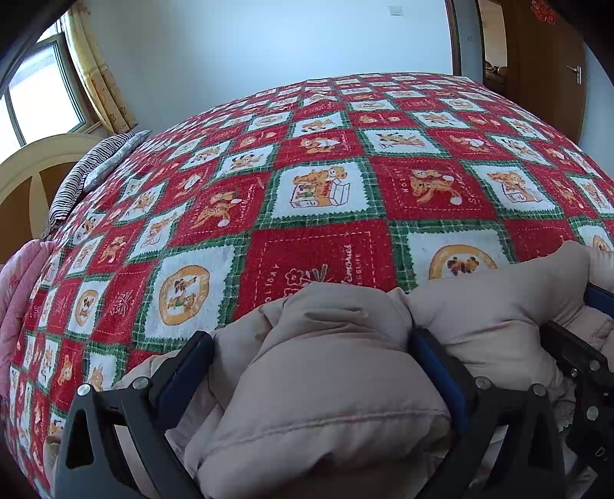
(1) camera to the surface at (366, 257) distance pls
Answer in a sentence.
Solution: Along the camera's viewing axis, the surface at (366, 257) is 5.5 inches out.
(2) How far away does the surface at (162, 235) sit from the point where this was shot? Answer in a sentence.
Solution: The distance between the camera and the surface at (162, 235) comes out to 8.5 inches.
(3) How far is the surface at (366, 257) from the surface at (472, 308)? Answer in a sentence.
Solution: The 3D distance between the surface at (366, 257) and the surface at (472, 308) comes to 2.7 inches.
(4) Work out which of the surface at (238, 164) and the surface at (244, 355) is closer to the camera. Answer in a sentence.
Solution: Comparing the surface at (238, 164) with the surface at (244, 355), the nearer to the camera is the surface at (244, 355).
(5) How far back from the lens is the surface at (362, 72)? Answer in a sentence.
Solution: Relative to the camera, the surface at (362, 72) sits at a depth of 50.4 inches.
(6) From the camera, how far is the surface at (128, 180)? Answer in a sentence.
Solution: The distance between the lens and the surface at (128, 180) is 16.8 inches.
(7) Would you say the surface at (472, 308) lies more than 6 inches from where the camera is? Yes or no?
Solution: No
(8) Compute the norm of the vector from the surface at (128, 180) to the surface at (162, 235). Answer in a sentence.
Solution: Taking depth into account, the surface at (128, 180) and the surface at (162, 235) are 15.6 inches apart.
